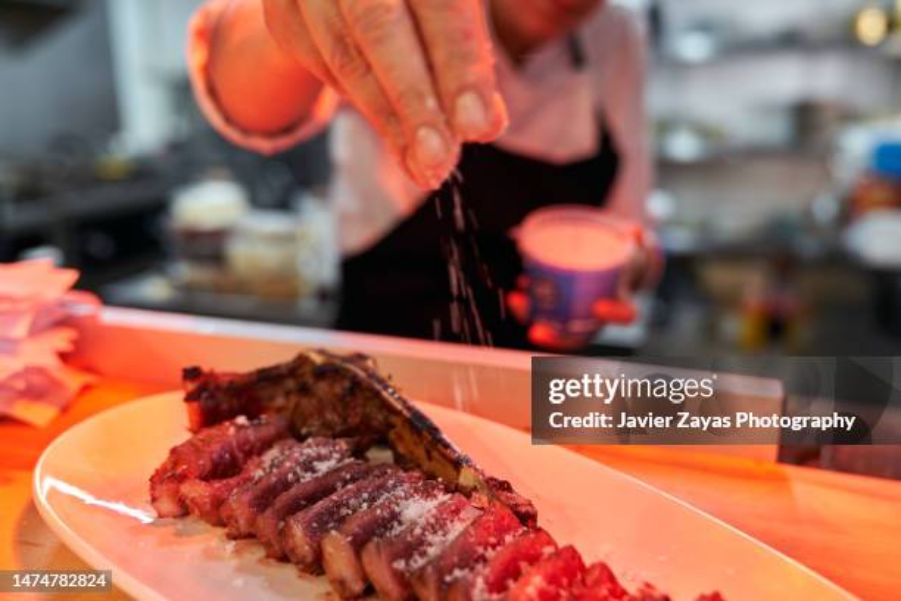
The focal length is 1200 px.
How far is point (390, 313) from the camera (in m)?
1.179
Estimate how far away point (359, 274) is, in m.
1.187
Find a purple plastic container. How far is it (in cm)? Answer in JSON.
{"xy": [571, 264], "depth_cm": 92.5}
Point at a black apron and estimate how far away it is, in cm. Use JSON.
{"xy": [476, 248], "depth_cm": 111.0}
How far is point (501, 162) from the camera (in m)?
1.138
